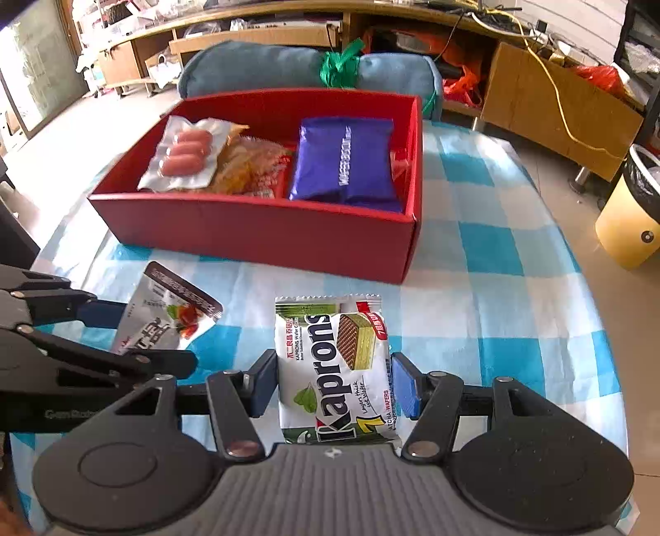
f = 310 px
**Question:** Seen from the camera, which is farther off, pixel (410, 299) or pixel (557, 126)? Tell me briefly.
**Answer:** Pixel (557, 126).

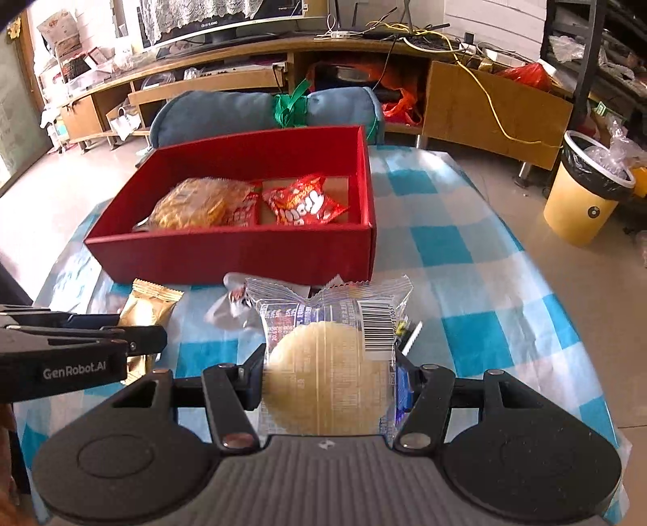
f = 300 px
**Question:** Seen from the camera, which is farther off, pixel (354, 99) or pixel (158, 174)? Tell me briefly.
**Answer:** Pixel (354, 99).

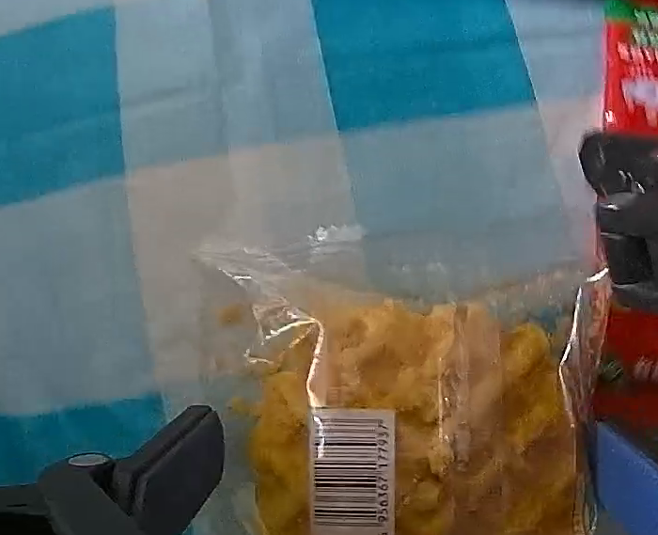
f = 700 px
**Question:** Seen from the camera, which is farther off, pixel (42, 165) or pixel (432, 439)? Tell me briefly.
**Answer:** Pixel (42, 165).

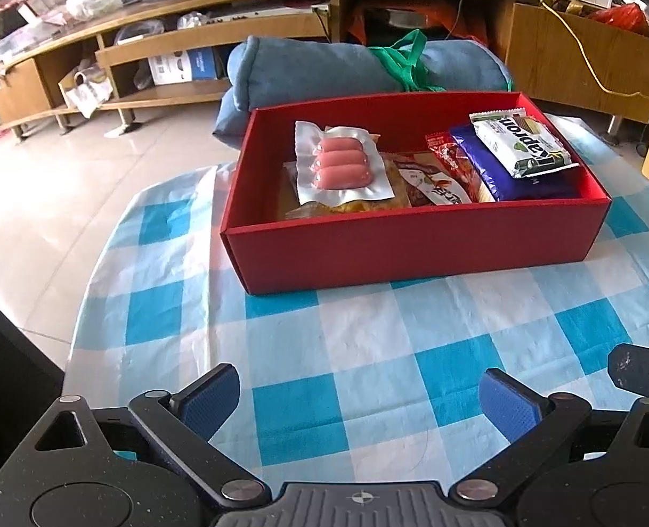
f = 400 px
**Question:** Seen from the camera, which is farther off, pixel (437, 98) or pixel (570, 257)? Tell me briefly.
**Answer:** Pixel (437, 98).

